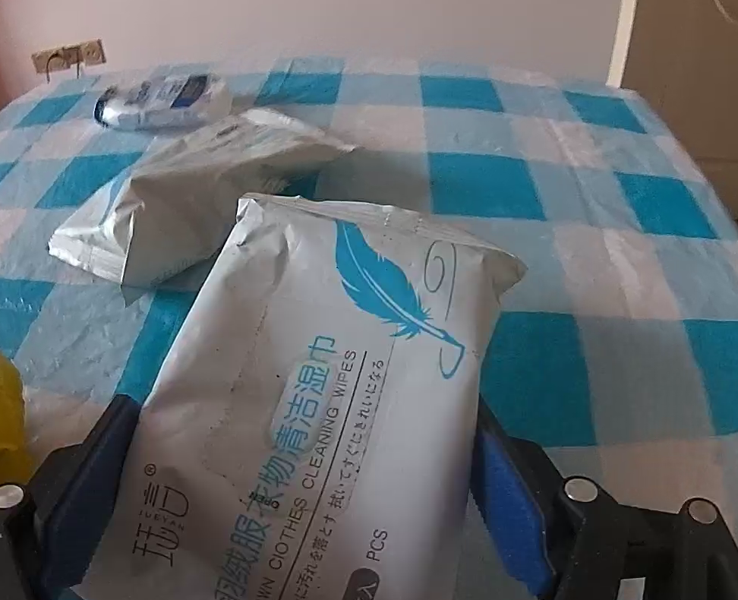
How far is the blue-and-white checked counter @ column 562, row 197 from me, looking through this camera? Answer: 0.227 m
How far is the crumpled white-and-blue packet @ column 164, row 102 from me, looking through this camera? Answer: 0.256 m
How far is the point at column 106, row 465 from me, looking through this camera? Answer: 0.084 m
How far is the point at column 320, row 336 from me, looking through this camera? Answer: 0.114 m
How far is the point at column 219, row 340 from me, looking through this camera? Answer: 0.113 m
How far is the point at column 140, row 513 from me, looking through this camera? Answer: 0.088 m
